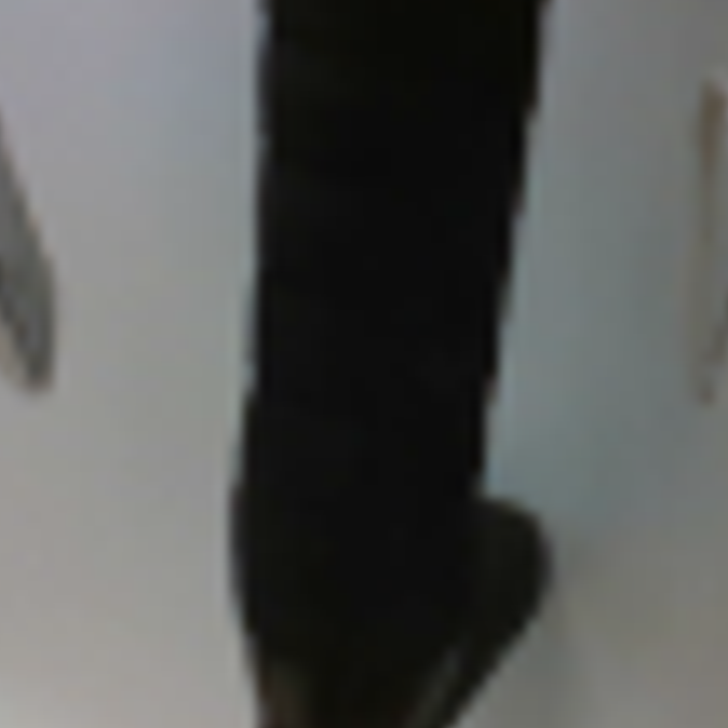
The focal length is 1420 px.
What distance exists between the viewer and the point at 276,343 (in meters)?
0.160

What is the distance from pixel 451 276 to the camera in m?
0.152

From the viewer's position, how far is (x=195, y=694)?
11.54 inches

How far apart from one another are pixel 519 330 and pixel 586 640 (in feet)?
0.188

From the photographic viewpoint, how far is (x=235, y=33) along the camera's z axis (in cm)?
22.6

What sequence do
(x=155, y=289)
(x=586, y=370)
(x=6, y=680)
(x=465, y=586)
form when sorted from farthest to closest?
1. (x=6, y=680)
2. (x=155, y=289)
3. (x=586, y=370)
4. (x=465, y=586)

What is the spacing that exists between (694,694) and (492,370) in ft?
0.322

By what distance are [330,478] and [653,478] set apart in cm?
7.9

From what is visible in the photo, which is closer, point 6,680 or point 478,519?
point 478,519

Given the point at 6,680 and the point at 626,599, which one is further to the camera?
the point at 6,680

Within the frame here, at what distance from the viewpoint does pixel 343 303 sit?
0.154 meters

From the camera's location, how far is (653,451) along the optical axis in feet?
0.727

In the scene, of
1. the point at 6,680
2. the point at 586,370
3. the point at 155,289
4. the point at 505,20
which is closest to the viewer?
the point at 505,20

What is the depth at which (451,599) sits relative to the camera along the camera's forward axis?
0.578ft

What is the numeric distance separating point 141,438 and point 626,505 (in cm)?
9.6

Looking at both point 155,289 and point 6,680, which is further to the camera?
point 6,680

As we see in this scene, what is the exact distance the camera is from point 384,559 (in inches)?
6.54

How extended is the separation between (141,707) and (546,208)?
150 mm

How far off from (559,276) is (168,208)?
0.236ft

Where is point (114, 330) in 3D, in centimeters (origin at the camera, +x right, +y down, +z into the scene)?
(-4.6, -0.6, 26.4)

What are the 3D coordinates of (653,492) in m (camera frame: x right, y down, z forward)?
(0.046, 0.020, 0.225)

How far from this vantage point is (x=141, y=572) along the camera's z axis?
28.6 cm

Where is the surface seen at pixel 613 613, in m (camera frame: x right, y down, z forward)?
(0.042, 0.042, 0.238)
